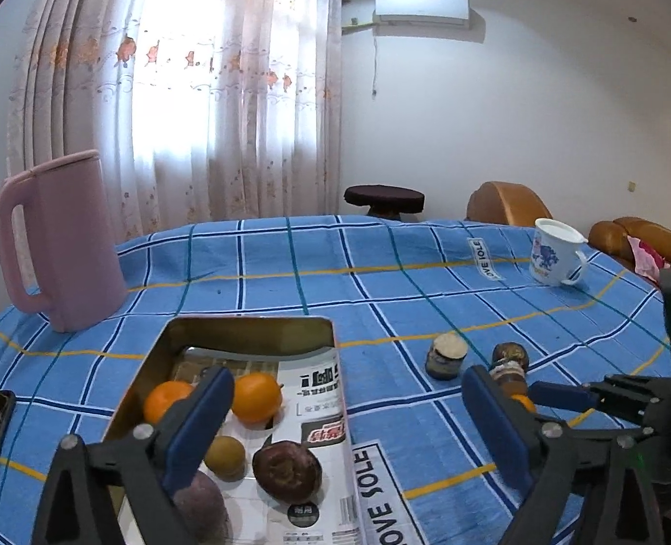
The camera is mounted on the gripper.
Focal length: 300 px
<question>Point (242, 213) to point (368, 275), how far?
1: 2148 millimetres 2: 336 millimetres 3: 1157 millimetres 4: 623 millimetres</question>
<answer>3</answer>
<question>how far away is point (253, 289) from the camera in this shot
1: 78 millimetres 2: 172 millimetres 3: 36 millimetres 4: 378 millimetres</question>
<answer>4</answer>
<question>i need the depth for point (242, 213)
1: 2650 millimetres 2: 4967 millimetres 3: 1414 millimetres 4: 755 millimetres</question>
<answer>3</answer>
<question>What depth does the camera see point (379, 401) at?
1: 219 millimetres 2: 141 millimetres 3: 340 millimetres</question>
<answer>1</answer>
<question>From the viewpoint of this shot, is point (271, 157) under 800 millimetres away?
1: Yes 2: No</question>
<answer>2</answer>
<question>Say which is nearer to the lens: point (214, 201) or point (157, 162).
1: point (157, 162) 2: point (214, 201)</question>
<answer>1</answer>
